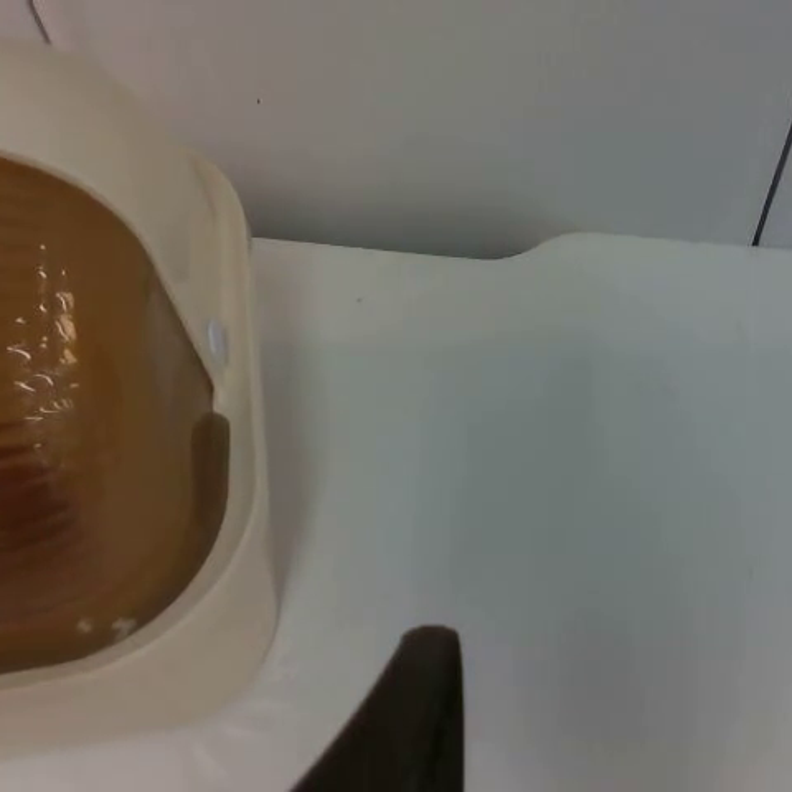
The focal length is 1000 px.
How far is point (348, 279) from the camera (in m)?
0.605
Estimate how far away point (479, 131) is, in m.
0.557
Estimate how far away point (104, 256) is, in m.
0.329
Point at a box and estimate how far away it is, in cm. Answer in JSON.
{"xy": [230, 497], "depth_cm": 37.4}
